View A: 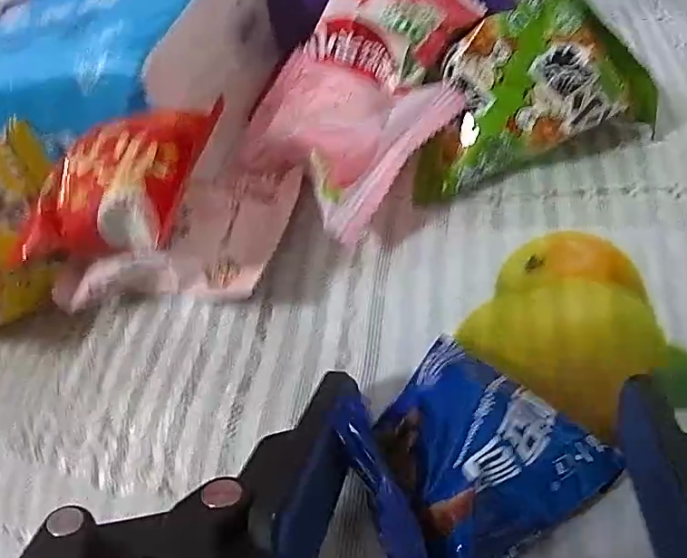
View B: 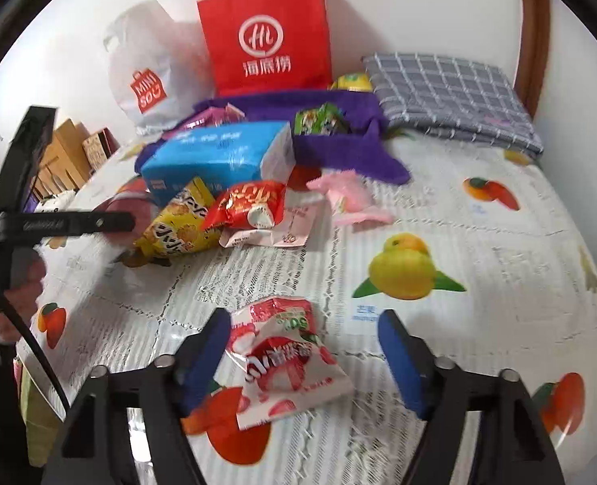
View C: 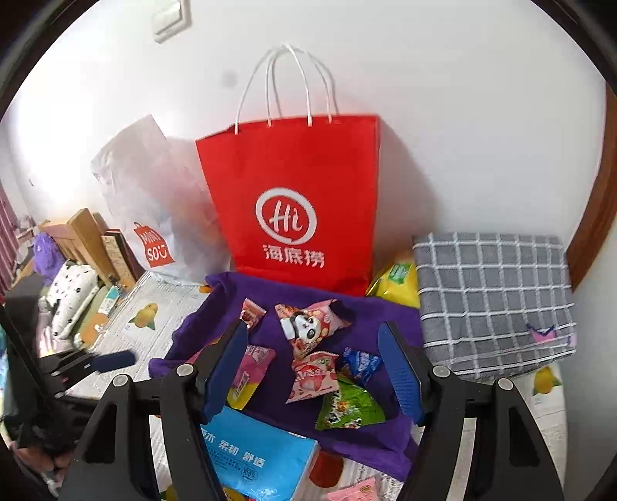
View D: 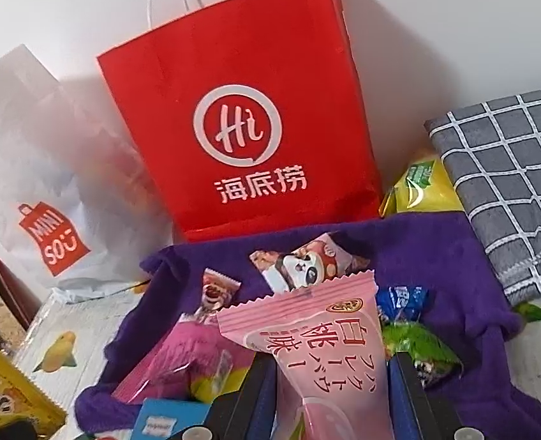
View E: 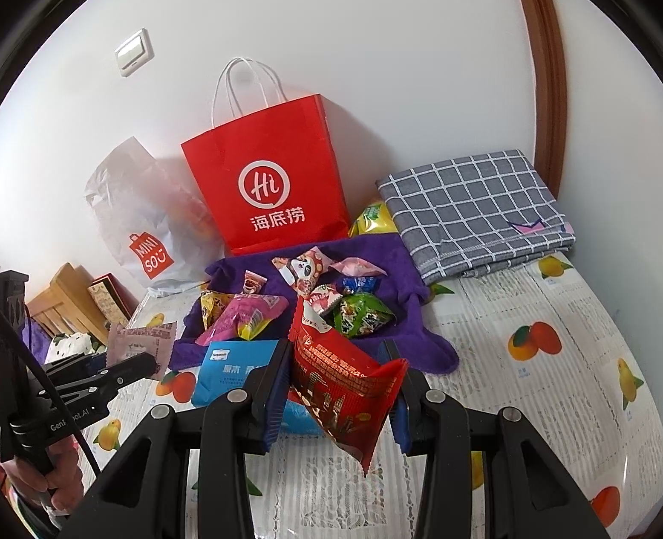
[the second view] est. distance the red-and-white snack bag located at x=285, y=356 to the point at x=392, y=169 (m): 0.206
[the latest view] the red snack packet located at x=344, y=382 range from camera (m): 0.083
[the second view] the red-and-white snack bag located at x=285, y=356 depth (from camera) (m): 0.124
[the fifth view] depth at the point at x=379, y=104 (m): 0.400
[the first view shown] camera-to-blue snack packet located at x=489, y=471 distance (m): 0.094
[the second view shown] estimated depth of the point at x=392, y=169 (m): 0.238
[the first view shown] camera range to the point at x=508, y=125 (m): 0.150
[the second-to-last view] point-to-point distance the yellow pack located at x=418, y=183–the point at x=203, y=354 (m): 0.264
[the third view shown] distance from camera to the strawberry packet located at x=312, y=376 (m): 0.261
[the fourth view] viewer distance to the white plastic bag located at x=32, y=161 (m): 0.366
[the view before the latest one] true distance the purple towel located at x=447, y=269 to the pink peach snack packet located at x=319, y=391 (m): 0.257
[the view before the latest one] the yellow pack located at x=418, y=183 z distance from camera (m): 0.380
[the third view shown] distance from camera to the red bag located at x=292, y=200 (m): 0.282
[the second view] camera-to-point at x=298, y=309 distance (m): 0.148
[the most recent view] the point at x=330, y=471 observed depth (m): 0.196
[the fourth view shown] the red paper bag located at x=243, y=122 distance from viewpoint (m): 0.356
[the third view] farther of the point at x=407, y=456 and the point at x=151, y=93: point at x=151, y=93
